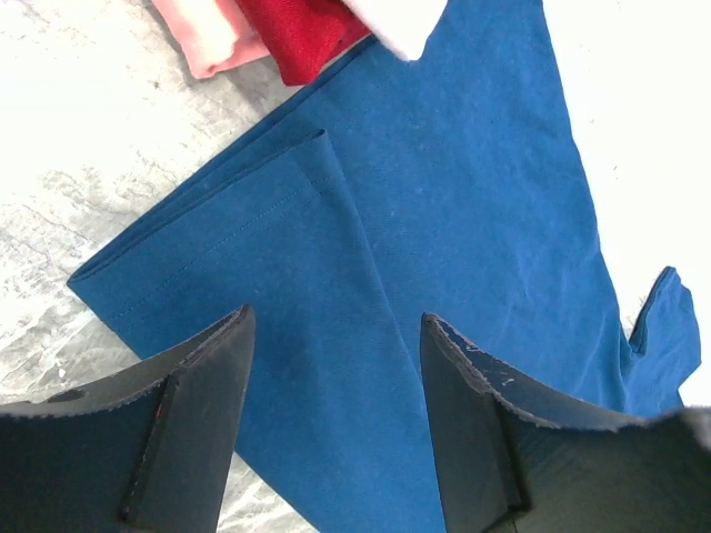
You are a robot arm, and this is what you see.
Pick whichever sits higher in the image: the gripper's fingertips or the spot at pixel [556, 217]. The spot at pixel [556, 217].
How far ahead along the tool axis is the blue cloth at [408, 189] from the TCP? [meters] 0.115
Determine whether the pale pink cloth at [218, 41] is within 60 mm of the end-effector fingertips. No.
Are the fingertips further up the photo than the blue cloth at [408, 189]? No.
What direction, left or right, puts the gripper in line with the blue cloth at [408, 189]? right
